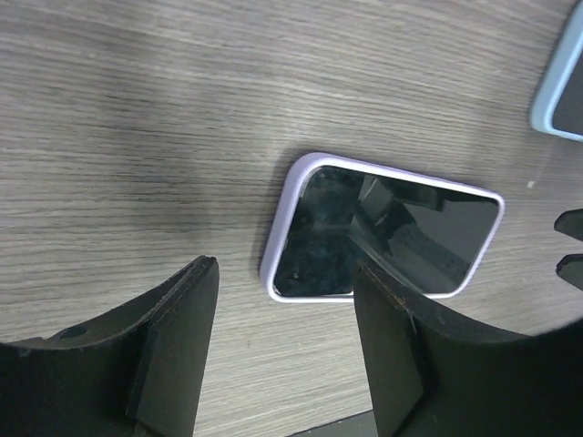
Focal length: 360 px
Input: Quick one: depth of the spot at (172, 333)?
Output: about 3.6 inches
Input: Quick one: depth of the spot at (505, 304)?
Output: about 11.9 inches
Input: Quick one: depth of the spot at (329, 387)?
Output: about 9.6 inches
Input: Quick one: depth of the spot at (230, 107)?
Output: about 5.5 inches
